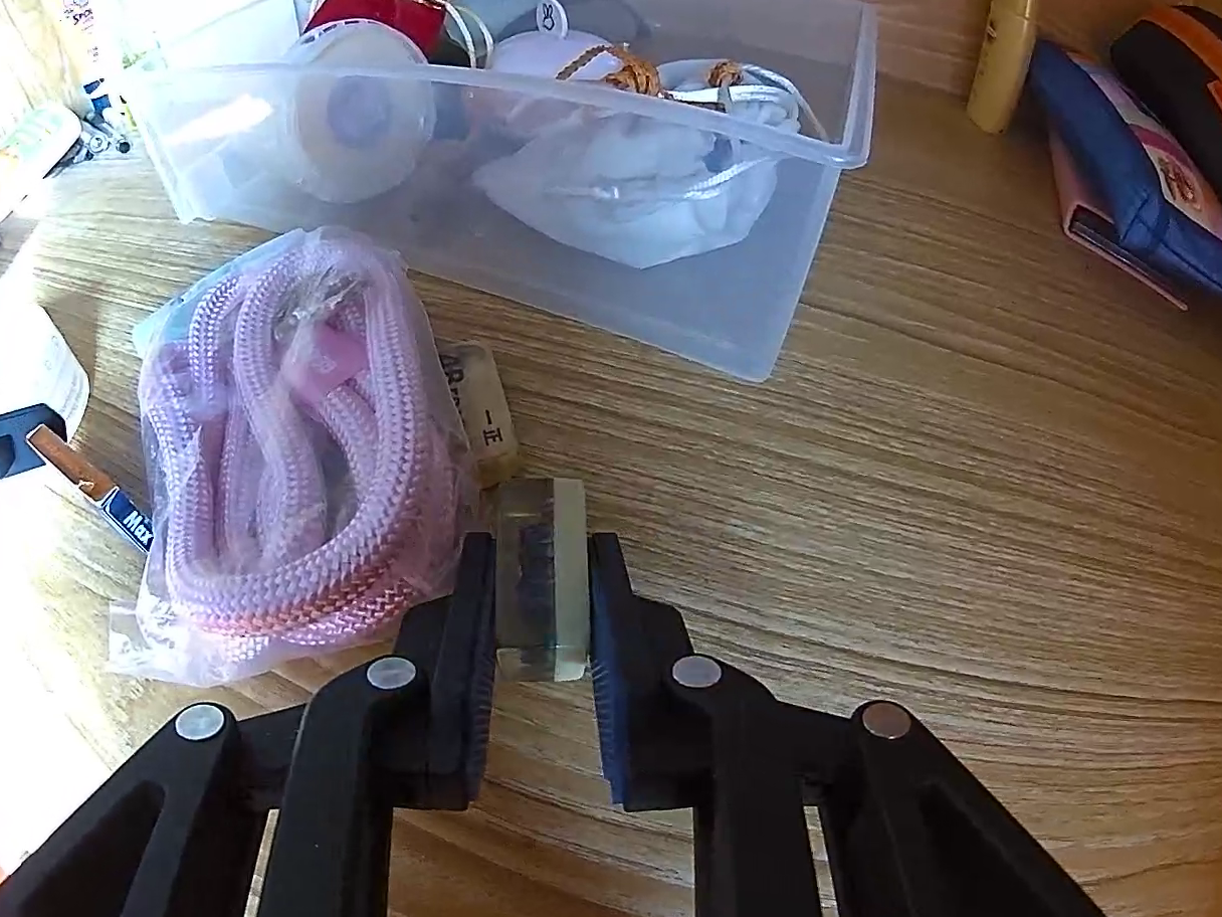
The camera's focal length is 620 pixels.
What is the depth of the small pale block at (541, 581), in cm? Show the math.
Physical span: about 4.0 cm
Opposite edges: (538, 477), (545, 681)
Span in pixels = sqrt((545 - 538)^2 + (681 - 477)^2) = 204 px
Depth = focal length * physical span / span in pixels = 620 * 4.0 / 204 = 12.2 cm
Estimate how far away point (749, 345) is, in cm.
15.2
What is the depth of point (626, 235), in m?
0.145
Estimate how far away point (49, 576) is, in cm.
13.3
